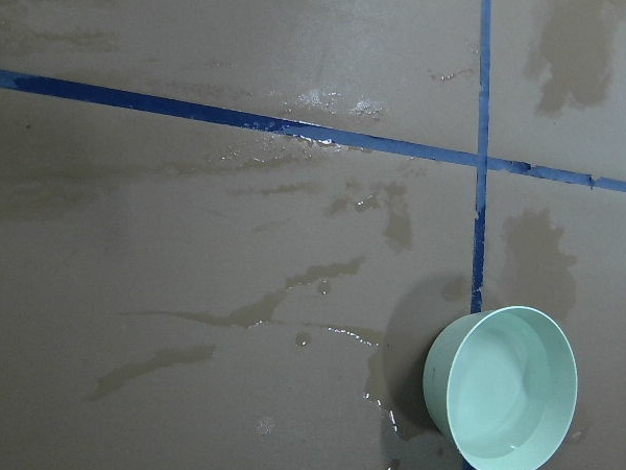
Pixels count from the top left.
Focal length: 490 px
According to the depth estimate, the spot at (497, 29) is forty centimetres from the camera.
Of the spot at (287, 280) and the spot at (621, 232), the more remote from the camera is the spot at (621, 232).
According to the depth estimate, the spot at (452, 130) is thirty-eight centimetres from the camera.
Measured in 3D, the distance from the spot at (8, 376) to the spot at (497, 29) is forty-three centimetres.
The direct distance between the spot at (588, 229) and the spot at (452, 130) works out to seventeen centimetres.
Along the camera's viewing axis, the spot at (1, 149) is twenty-six centimetres out.
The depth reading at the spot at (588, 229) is forty-four centimetres.
